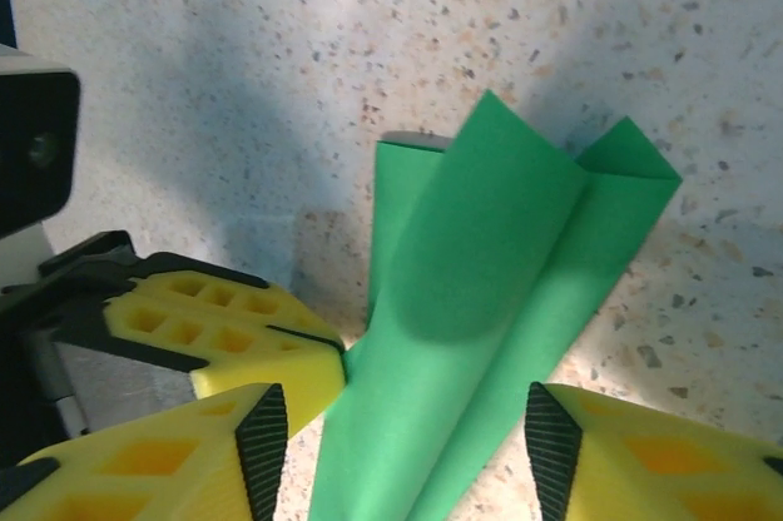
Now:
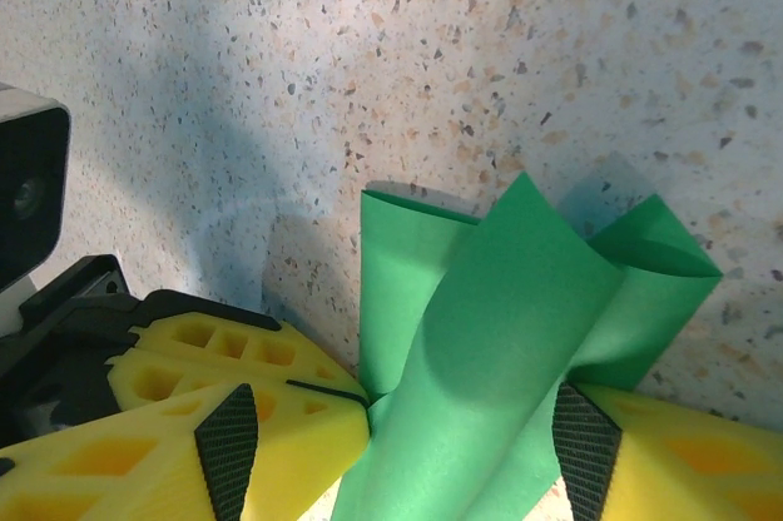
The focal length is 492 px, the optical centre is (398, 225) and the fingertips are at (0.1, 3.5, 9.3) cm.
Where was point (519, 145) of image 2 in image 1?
[512, 82]
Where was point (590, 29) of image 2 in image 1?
out of view
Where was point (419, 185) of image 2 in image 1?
[426, 128]
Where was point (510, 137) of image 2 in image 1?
[505, 75]
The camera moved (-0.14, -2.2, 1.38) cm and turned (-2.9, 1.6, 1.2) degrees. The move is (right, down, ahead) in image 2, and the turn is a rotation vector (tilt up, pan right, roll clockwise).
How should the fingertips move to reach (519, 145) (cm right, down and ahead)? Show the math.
In image 1: (512, 82)
Lens distortion: small
Without the rotation = (512, 82) rotated by (2.9, -1.6, -1.2) degrees = (496, 53)
Shift in y = 53 - 145 = -92 px
Pixels from centre = 53 - 225 = -172 px
Depth = (focal length × move down - pixels from centre × move ahead) / shift = (492 × (-2.2) - (-172) × 1.38) / (-92) = (-1082.4 - (-237.36)) / (-92) = -845.04 / (-92) = 9.2 cm
Right of the camera = (x - centre x) × depth / focal length = (519 - 398) × 9.2 / 492 = 2.3 cm
Down from the camera = (y - centre y) × depth / focal length = (145 - 225) × 9.2 / 492 = -1.5 cm
From the fingertips = (right, down, depth) - fingertips = (2.3, -1.5, 9.2) - (0.1, 3.5, 9.3) = (2.2, -5.0, -0.1) cm
If I closed now, would that point be between the fingertips? no
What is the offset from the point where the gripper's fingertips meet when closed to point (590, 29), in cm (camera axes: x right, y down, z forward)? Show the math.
In image 1: out of view, so can't triangulate
Depth by eye ≈ 7.8 cm
Right of the camera = (x - centre x) × depth / focal length = (590 - 398) × 7.8 / 492 = 3.0 cm
Down from the camera = (y - centre y) × depth / focal length = (29 - 225) × 7.8 / 492 = -3.1 cm
From the fingertips = (right, down, depth) - fingertips = (3.0, -3.1, 7.8) - (0.1, 3.5, 9.3) = (2.9, -6.6, -1.5) cm
If I closed now, would that point be between the fingertips? no
